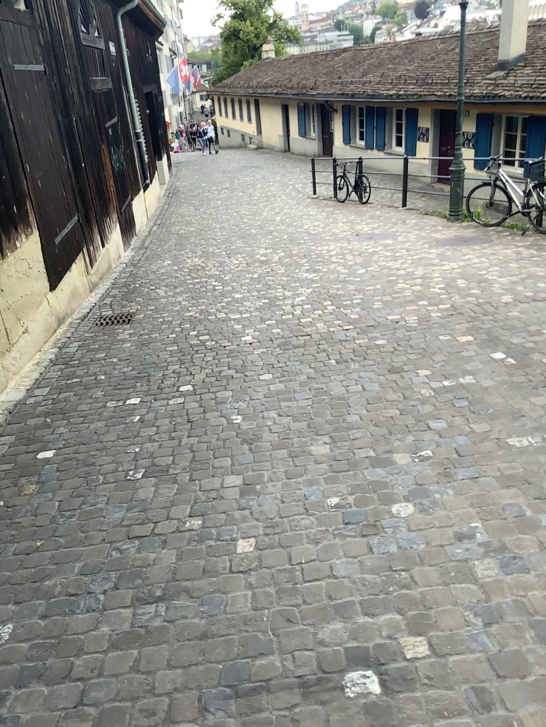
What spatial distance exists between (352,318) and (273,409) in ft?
5.33

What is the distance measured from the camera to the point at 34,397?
13.8 feet

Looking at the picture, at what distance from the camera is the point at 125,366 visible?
455 cm

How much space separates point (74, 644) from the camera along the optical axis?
1.96 metres

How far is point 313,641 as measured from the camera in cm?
185

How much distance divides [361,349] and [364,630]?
103 inches

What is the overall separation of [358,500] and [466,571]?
0.59 metres

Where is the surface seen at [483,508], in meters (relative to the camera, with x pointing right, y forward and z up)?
(0.84, 2.38, -0.60)

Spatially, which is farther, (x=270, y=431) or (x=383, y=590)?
(x=270, y=431)

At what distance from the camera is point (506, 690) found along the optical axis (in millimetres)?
1609

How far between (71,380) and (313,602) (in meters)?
2.94

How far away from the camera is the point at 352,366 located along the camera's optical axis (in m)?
4.03

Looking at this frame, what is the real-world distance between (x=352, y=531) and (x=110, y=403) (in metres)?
2.11

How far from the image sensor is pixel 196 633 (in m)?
1.95

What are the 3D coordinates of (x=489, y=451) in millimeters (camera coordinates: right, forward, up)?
(1007, 2795, -445)

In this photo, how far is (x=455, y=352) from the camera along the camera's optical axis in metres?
4.03

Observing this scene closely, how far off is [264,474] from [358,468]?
1.46 feet

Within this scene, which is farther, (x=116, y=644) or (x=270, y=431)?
(x=270, y=431)

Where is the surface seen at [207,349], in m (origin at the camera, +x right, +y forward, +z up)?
(-0.50, 4.73, 0.05)

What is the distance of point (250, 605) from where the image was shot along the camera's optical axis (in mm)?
2039
